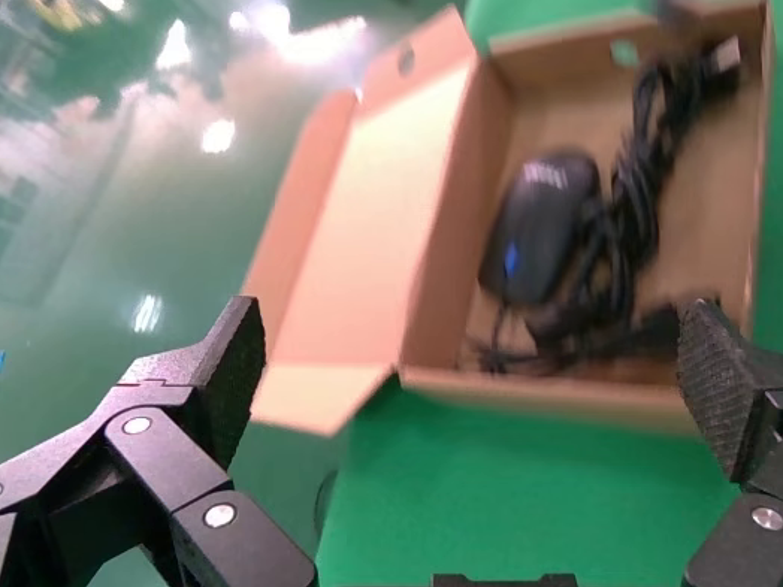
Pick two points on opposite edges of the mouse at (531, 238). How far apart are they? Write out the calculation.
True span ≈ 10.7 cm
Opposite edges: (498, 296), (582, 151)
Apparent span = √((582 - 498)² + (296 - 151)²) = 168 px
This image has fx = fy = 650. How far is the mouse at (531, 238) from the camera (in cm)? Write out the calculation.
Depth = focal length · true span / apparent span = 650 · 10.7 / 168 = 41.4 cm
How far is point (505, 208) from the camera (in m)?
0.432
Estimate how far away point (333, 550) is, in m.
0.417
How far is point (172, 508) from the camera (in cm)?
8.8
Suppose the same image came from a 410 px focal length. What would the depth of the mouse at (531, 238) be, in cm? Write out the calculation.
Depth = focal length · true span / apparent span = 410 · 10.7 / 168 = 26.1 cm
